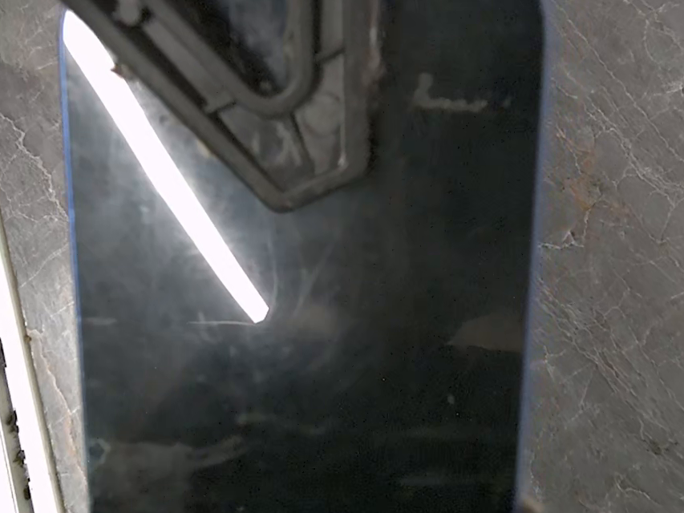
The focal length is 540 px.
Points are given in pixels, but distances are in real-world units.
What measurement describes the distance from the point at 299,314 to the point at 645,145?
0.278 meters

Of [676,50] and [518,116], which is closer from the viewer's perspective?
[518,116]

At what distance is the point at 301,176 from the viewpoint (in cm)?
7.9

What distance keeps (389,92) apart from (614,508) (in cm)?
25.2

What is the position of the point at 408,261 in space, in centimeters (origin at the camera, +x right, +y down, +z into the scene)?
(1.0, 0.1, 8.4)

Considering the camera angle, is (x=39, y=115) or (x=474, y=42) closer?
(x=474, y=42)

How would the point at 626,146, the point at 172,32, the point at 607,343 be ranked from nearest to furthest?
the point at 172,32, the point at 607,343, the point at 626,146

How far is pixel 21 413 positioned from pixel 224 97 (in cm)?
25.0

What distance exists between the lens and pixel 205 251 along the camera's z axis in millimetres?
83

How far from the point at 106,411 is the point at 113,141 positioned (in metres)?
0.041

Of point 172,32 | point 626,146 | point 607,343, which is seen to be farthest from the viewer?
point 626,146

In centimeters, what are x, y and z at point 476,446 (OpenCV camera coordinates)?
(2.1, 2.8, 9.0)

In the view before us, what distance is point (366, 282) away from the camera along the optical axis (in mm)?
84

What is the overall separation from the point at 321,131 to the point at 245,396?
4.1cm

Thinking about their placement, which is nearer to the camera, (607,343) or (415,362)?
(415,362)

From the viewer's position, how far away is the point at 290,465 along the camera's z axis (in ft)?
0.295

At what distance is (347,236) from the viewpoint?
8.3 cm

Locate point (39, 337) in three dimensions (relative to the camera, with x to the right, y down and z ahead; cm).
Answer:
(-15.5, 3.8, 26.6)

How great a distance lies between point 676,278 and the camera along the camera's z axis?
286 millimetres

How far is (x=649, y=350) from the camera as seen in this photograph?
0.913ft

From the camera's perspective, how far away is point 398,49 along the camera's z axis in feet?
0.256

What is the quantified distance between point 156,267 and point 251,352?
1.9 centimetres

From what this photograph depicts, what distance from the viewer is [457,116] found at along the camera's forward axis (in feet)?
0.263
